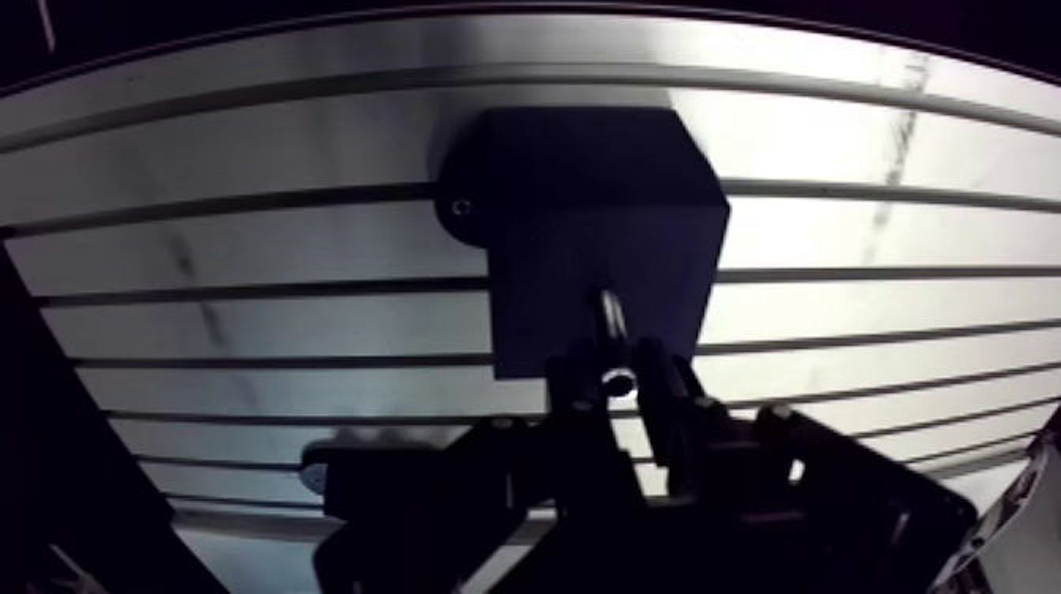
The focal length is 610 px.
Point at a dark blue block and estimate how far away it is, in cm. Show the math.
Pixel: (592, 190)
Edges: (483, 247), (729, 212)
Size in pixels = √((729 − 483)² + (247 − 212)²) = 248 px
True size ≈ 7.6 cm
Depth = focal length × true size ÷ size in pixels = 610 × 7.6 ÷ 248 = 18.7 cm
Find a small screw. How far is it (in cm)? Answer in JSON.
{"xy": [460, 206], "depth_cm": 24.1}
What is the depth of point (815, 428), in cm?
12.3
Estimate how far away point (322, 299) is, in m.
0.285
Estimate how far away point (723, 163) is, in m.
0.242
